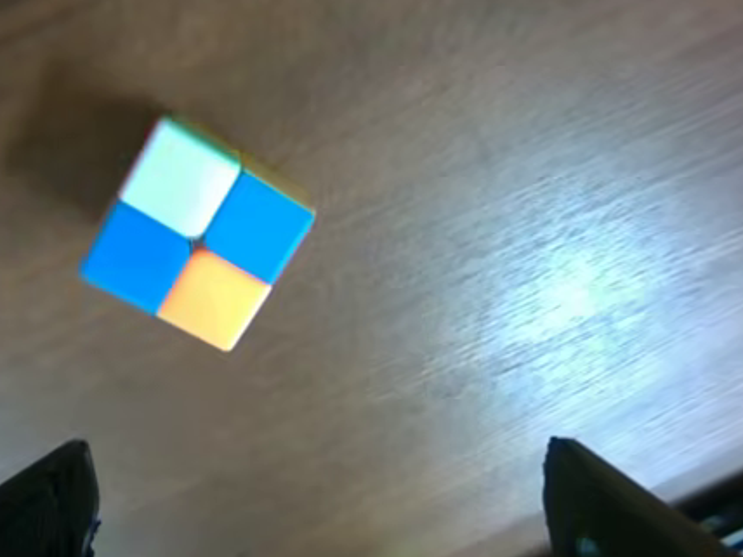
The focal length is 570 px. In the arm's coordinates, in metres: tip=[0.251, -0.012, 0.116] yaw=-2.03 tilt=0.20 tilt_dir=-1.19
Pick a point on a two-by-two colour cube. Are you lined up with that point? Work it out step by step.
Two-by-two colour cube: pixel (203, 229)
Where the gripper would land: (262, 267)
Error right in the picture ~ -0.019 m
Error up in the picture ~ 0.026 m
Picture right, in the arm's axes = (cos(yaw), sin(yaw)) = (cos(-2.03), sin(-2.03)) = (-0.443, -0.896)
Picture up, in the arm's axes = (-sin(yaw), cos(yaw)) = (0.896, -0.443)
Move = error right * picture right + error up * picture up = -0.019 * (-0.443, -0.896) + 0.026 * (0.896, -0.443) = (0.032, 0.006) m
Target = tip + move = (0.251, -0.012) + (0.032, 0.006) = (0.283, -0.006) m
Length of the move = sqrt(0.032**2 + 0.006**2) = 0.033 m
Lined up (within 0.02 m)? 0.033 >= 0.02, so no
